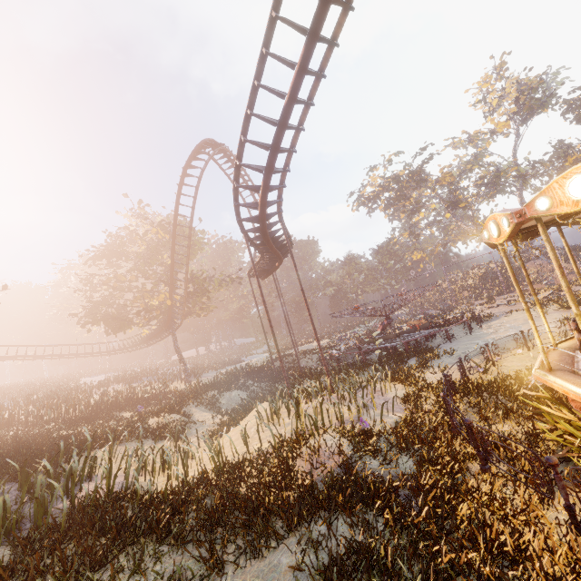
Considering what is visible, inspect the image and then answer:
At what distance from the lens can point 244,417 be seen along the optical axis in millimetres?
15633

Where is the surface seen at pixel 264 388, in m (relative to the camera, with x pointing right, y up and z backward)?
(-2.00, -7.53, -22.41)

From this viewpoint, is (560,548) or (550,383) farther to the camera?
(550,383)

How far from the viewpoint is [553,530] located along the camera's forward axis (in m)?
4.86

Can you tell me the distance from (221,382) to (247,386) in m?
3.57

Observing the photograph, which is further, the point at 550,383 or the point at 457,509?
the point at 550,383

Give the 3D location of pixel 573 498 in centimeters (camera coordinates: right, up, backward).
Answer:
(489, -360, -502)

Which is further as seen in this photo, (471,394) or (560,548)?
(471,394)

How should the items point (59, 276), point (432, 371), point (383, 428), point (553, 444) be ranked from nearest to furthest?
1. point (553, 444)
2. point (383, 428)
3. point (432, 371)
4. point (59, 276)

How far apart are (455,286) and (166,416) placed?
4925 centimetres

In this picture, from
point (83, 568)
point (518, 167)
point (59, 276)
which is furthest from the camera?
point (59, 276)

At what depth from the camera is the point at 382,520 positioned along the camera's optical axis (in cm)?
536

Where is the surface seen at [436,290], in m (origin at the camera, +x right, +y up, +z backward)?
(29.03, -0.09, -57.88)

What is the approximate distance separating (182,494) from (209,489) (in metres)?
0.92

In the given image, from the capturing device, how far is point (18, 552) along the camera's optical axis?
18.0 ft

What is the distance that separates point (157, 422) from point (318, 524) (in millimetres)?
14107

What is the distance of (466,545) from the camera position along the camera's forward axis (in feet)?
14.9

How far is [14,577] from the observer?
4.93 meters

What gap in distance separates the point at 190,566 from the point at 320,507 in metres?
2.42

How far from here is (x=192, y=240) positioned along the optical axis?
108 ft

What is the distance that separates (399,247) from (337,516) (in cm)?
7841

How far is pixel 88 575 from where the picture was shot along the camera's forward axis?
4.46 meters

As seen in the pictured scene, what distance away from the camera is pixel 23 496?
777 cm
